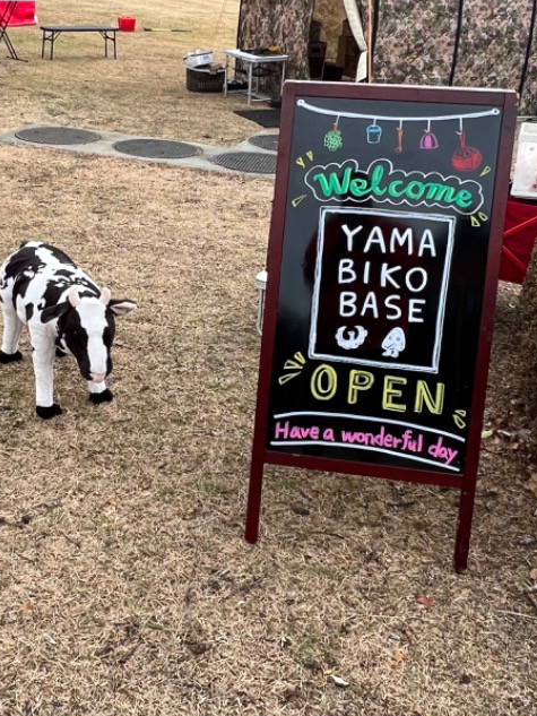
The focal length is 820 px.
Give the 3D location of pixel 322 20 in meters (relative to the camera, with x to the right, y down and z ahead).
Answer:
(0.77, -4.77, 11.41)

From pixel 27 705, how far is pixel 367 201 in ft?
5.86

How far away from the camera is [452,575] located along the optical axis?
9.70ft

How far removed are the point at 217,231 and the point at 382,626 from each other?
3831mm

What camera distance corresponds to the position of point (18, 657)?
243 cm

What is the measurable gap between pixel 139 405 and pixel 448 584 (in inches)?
61.8

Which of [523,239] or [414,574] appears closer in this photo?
[414,574]

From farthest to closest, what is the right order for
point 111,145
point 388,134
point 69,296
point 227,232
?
point 111,145 → point 227,232 → point 69,296 → point 388,134

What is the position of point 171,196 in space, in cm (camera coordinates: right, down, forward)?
(-81, -134, 671)

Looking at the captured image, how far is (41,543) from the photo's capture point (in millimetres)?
2892

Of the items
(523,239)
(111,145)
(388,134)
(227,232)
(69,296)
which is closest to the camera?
(388,134)

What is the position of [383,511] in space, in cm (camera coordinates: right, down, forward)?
(43, 58, 326)

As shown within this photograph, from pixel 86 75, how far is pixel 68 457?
9640 millimetres

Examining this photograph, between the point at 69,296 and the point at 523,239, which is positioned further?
the point at 523,239

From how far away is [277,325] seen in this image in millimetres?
2777

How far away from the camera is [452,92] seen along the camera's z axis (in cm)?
257

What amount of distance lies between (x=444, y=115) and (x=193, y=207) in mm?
4103

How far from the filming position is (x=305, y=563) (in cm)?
294

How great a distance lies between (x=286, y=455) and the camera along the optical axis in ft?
9.47

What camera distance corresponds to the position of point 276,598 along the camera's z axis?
2768mm

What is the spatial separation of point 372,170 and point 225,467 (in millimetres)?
1397

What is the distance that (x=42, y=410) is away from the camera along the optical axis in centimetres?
357

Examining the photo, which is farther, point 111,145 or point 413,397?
point 111,145
